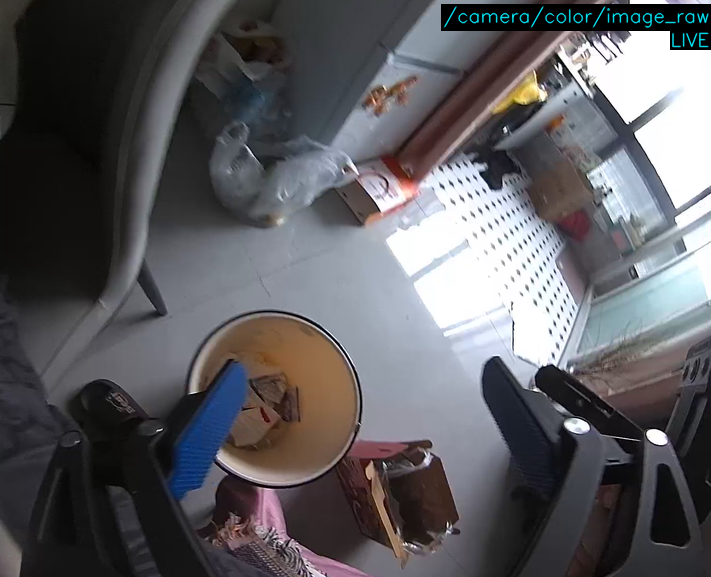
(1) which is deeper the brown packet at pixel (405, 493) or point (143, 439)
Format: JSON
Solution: {"estimate": "brown packet at pixel (405, 493)"}
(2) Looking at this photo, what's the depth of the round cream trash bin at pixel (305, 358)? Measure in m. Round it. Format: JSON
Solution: {"estimate_m": 0.52}
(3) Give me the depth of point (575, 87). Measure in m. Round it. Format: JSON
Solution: {"estimate_m": 1.41}
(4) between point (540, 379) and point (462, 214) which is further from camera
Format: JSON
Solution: {"estimate": "point (462, 214)"}
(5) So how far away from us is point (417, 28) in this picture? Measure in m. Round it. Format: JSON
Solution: {"estimate_m": 0.55}
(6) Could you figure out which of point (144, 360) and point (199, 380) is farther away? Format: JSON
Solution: {"estimate": "point (144, 360)"}
